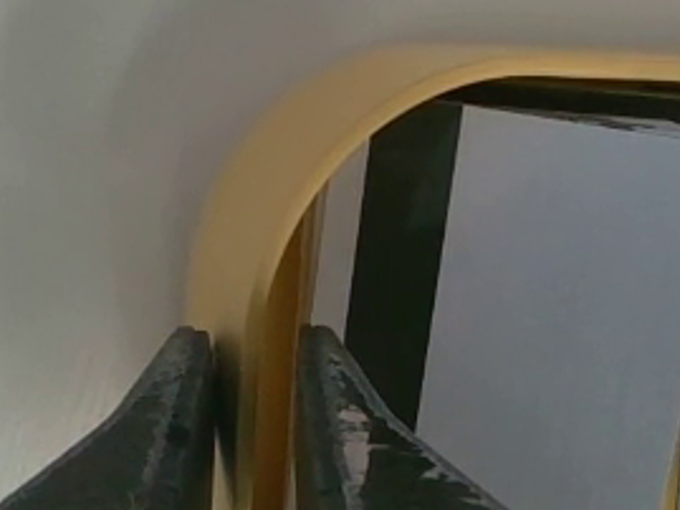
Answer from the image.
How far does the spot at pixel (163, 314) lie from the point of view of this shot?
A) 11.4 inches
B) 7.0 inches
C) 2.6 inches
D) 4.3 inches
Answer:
B
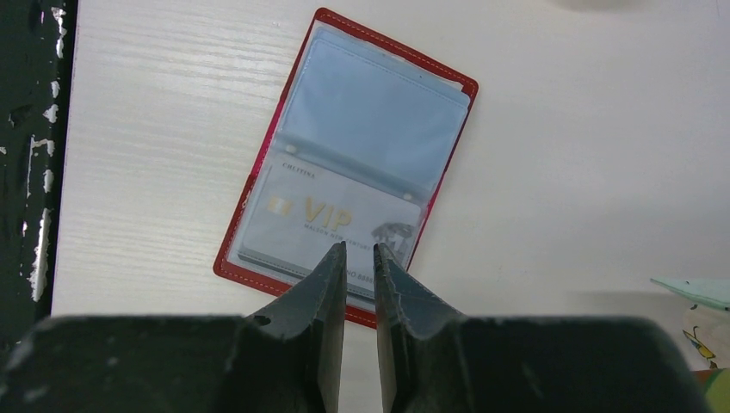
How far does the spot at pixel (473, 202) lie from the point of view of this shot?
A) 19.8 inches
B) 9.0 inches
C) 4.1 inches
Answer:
B
